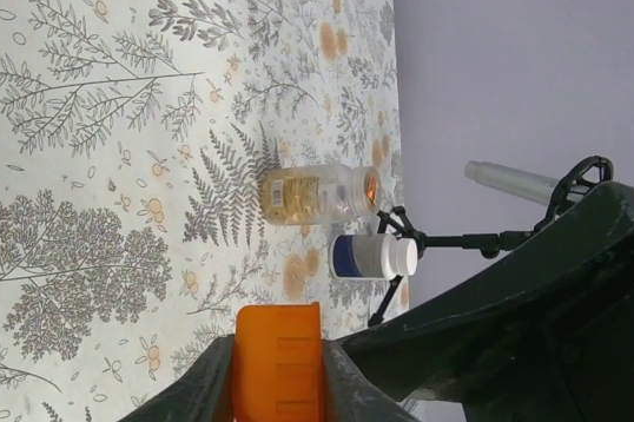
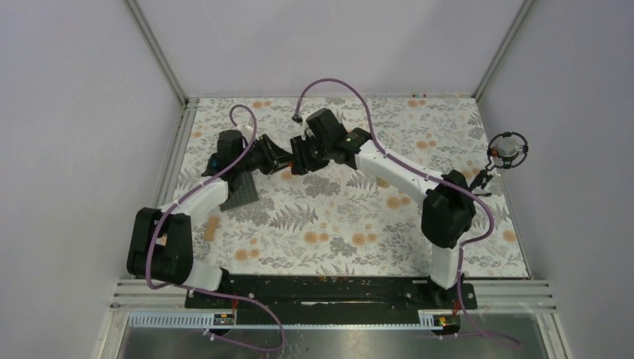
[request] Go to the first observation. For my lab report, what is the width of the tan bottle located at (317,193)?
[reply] 49mm
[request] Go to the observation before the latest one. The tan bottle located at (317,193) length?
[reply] 102mm
